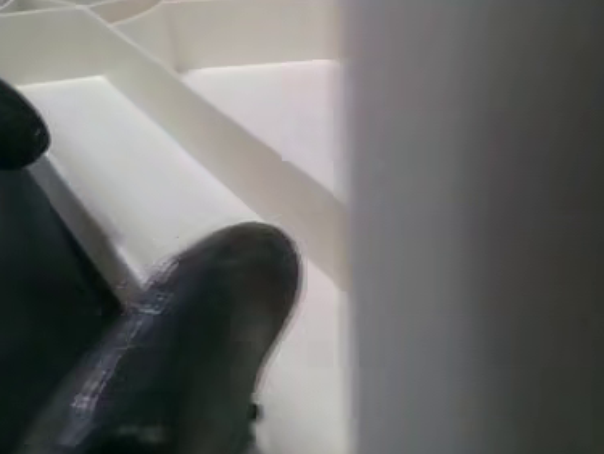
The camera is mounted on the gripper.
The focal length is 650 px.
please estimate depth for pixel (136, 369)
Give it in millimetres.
69 mm.
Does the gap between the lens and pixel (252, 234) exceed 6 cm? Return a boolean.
True
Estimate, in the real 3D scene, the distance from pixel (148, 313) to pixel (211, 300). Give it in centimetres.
0.7 cm.
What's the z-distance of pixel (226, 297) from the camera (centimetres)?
8.1 cm.
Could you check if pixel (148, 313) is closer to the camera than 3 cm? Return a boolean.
False
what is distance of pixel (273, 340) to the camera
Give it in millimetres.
88 mm.
